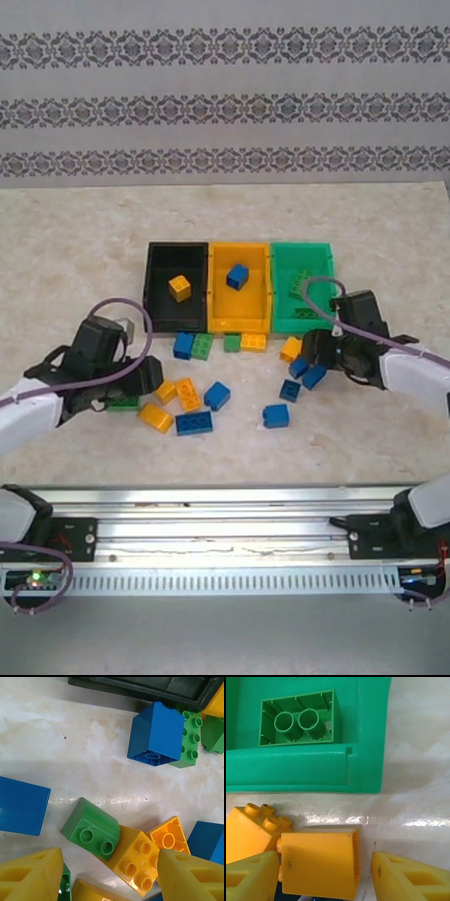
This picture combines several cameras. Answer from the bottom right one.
the upside-down green brick at column 298, row 719 horizontal side vs hand ... left
the tilted yellow brick at column 245, row 835 left/right of gripper ... left
vertical gripper jog to the upside-down green brick at column 298, row 719 in wrist frame (centimetres) ... up by 6.3
